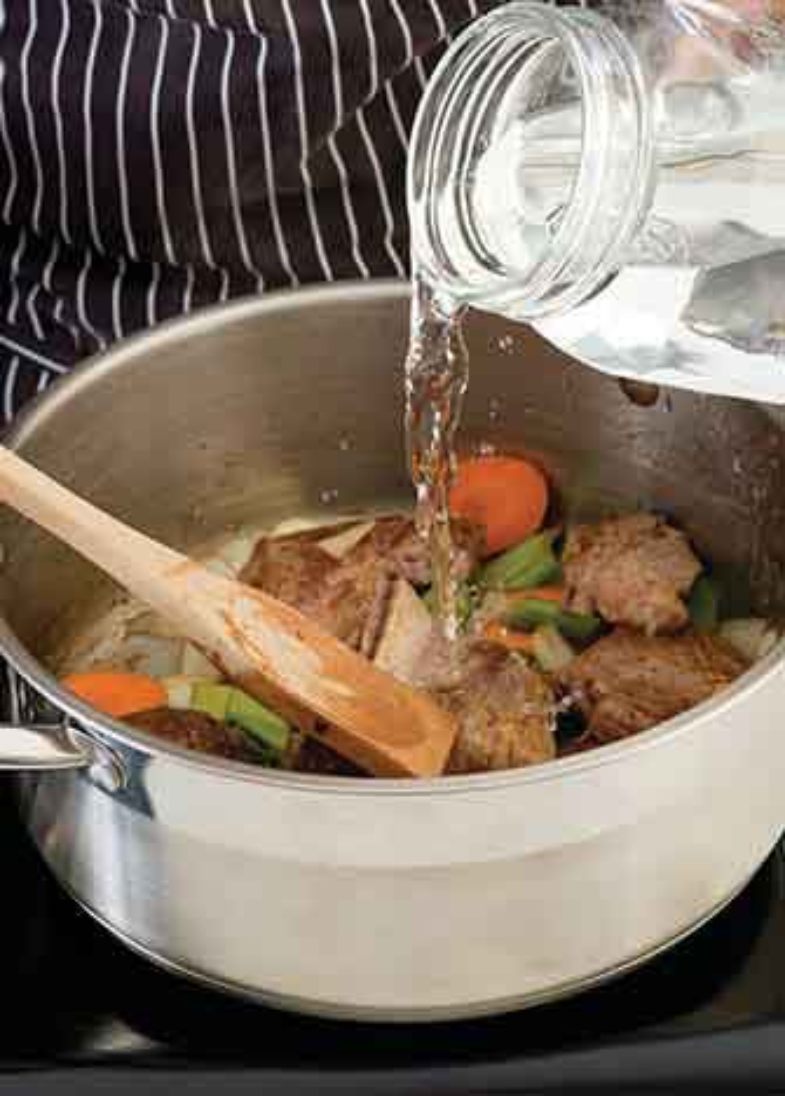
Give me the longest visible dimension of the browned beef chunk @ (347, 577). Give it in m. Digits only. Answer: 0.071
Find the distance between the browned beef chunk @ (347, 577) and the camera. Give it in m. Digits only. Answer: 0.923
